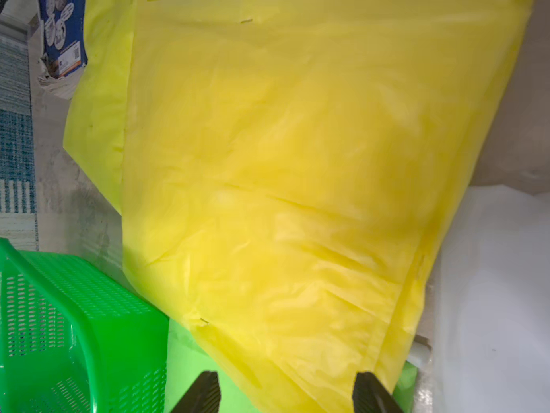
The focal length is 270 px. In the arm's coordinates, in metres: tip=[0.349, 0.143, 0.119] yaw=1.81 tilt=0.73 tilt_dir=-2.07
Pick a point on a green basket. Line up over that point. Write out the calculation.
Green basket: pixel (79, 337)
Going straight down, the gripper lands at: (347, 340)
Gap right in the image ≈ -0.213 m
Gap up in the image ≈ -0.028 m
Image right, in the arm's axes = (cos(yaw), sin(yaw)) = (cos(1.81), sin(1.81)) = (-0.237, 0.972)
Image up, in the arm's axes = (-sin(yaw), cos(yaw)) = (-0.972, -0.237)
Move = gap right × image right + gap up × image up = -0.213 × (-0.237, 0.972) + (-0.028) × (-0.972, -0.237) = (0.078, -0.200) m
Goal = tip + move = (0.349, 0.143) + (0.078, -0.200) = (0.427, -0.057) m
Length of the move = √(0.078² + (-0.200)²) = 0.215 m
Lined up to begin with (within 0.02 m)? 0.215 ≥ 0.02, so no
